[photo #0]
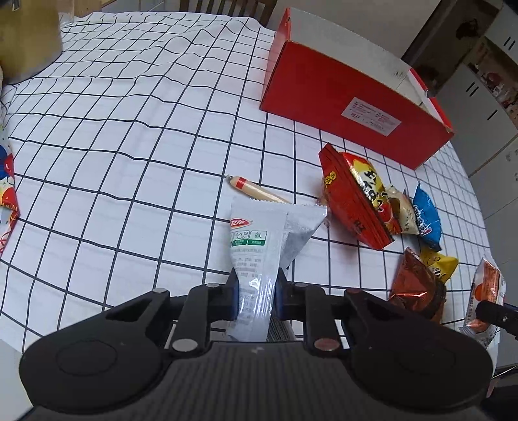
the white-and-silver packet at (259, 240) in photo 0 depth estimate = 143 mm.
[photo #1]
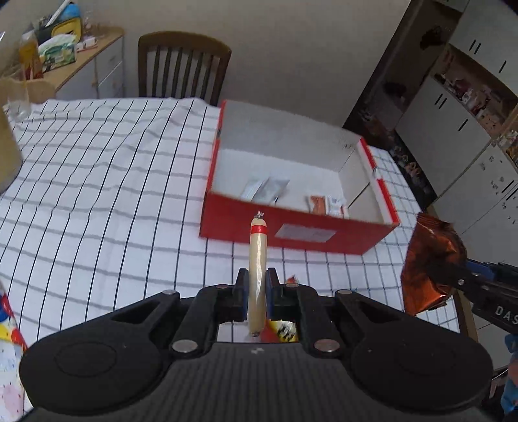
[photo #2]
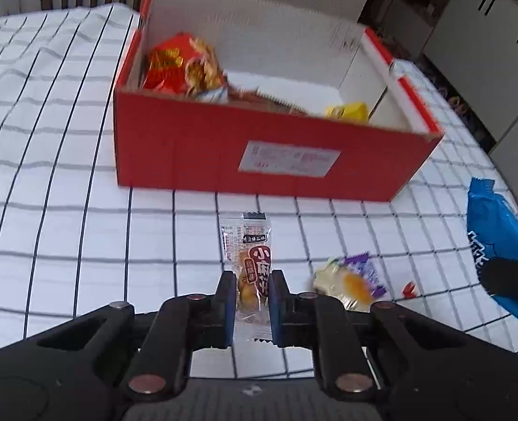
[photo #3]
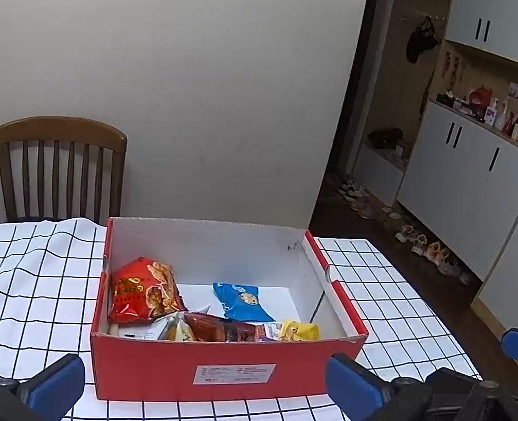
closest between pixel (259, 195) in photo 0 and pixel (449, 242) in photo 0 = Pixel (259, 195) in photo 0.
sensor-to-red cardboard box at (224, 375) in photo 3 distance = 363 mm.
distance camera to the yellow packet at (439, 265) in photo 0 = 228 mm.
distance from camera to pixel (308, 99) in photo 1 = 1218 mm.
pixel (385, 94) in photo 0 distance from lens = 237 mm.
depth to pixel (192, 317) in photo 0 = 74 mm.
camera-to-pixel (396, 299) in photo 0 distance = 186 mm.
